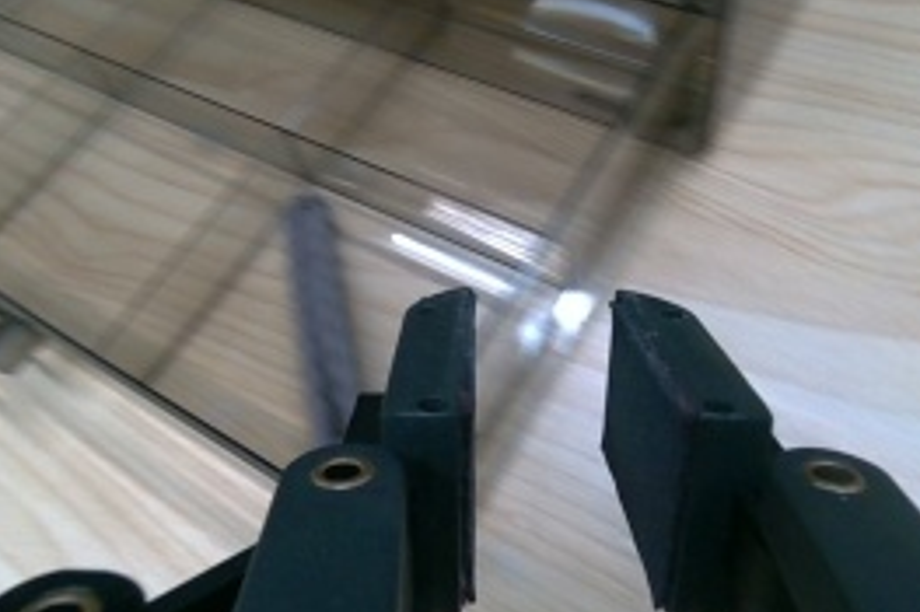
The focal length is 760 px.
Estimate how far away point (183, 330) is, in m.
0.175
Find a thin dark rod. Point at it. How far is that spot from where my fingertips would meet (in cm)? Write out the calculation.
Where the fingertips would meet: pixel (541, 372), depth: about 11.2 cm
Thin dark rod: pixel (320, 302), depth: about 16.4 cm
Ahead = object depth - fingertip depth = 16.4 - 11.2 = 5.2 cm
Right of the fingertips: about -4.4 cm
Down from the fingertips: about -1.2 cm
Straight-line distance = sqrt(ahead^2 + right^2 + down^2) = sqrt(5.2^2 + (-4.4)^2 + (-1.2)^2) = 6.9 cm
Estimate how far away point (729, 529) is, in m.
0.075
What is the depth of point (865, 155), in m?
0.172
